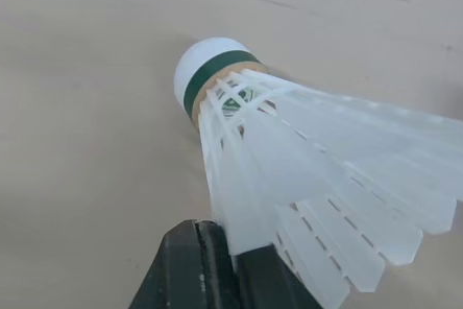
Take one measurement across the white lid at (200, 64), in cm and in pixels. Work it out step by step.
Physical span ≈ 2.3 cm
Edges: (174, 86), (231, 40)
Span in pixels = √((231 - 174)² + (86 - 40)²) = 73 px
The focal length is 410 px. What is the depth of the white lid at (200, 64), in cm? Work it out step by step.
Distance = focal length × physical span / span in pixels = 410 × 2.3 / 73 = 12.9 cm
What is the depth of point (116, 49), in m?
0.15
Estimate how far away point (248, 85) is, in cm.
11.7
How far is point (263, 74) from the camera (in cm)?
12.2
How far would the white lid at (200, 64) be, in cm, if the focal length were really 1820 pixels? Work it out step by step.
Distance = focal length × physical span / span in pixels = 1820 × 2.3 / 73 = 57.3 cm
